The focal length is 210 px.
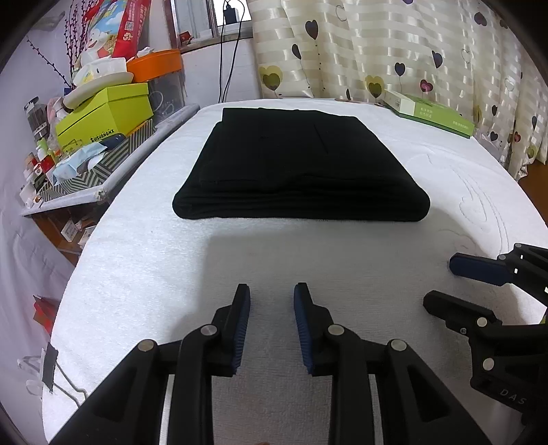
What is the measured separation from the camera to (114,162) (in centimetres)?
30.0

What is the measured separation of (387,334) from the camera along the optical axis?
101mm

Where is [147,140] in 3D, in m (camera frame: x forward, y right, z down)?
(0.386, -0.280, -0.218)

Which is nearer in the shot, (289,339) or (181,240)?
(289,339)

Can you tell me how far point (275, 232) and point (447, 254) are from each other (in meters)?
0.15

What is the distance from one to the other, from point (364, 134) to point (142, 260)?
0.915 ft

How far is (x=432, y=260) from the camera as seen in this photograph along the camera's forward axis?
0.13 meters

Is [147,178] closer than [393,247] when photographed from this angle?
No

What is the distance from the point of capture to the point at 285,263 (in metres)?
0.14

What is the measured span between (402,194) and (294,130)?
0.458 feet

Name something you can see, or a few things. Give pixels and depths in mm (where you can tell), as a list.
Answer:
- heart-print curtain (394, 48)
- pants (298, 168): 157 mm
- green box (428, 113): 321 mm
- cluttered shelf (86, 144)
- bed (144, 274): 142 mm

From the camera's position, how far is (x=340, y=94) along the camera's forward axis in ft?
1.49

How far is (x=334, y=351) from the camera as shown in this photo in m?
0.07

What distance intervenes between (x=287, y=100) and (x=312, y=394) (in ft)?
1.69

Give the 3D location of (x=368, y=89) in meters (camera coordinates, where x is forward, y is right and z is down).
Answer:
(0.478, 0.301, -0.449)

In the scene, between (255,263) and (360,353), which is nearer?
(360,353)

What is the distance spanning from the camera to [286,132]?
0.708 feet

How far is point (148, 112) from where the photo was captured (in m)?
0.40
